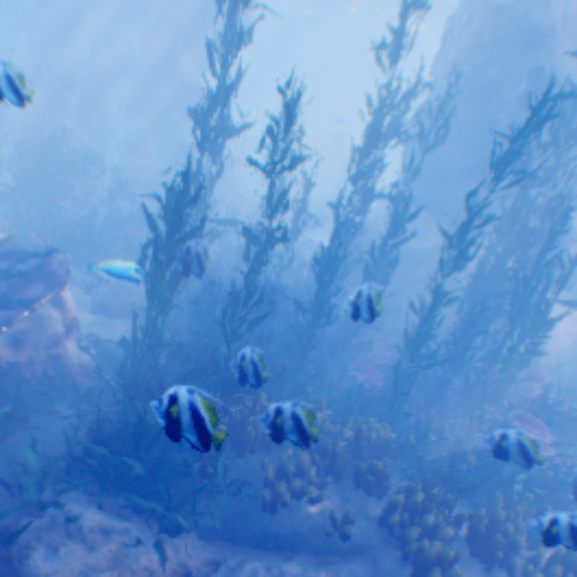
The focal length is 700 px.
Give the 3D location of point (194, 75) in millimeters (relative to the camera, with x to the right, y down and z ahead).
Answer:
(-4015, -8293, 30571)

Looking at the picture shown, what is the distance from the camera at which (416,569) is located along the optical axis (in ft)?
29.6

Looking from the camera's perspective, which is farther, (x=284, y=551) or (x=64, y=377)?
(x=64, y=377)

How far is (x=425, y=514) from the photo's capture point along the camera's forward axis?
9478mm

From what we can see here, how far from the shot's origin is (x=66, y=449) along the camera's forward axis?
374 inches

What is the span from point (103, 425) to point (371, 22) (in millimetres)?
72599

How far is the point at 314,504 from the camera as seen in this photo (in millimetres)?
9996

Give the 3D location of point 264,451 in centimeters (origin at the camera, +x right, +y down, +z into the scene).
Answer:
(-41, 268, 1091)

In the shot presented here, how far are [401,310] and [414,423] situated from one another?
8.28m

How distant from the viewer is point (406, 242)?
15003 mm

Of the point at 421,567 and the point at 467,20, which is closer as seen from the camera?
the point at 421,567

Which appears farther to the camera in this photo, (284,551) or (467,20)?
(467,20)

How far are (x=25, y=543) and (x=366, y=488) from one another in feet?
16.6

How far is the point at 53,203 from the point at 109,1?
13.4m

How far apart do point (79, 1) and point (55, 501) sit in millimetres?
28497

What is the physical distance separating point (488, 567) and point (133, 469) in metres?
5.23

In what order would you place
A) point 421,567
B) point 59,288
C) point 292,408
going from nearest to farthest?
1. point 292,408
2. point 421,567
3. point 59,288

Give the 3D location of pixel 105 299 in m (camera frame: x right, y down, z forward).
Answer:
(-4.53, 0.39, 16.99)

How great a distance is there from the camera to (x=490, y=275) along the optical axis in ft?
51.3

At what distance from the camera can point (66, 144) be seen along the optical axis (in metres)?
23.6

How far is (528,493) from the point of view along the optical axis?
11.2m

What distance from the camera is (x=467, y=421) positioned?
13636 millimetres

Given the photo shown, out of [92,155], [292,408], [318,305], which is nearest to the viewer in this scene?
[292,408]
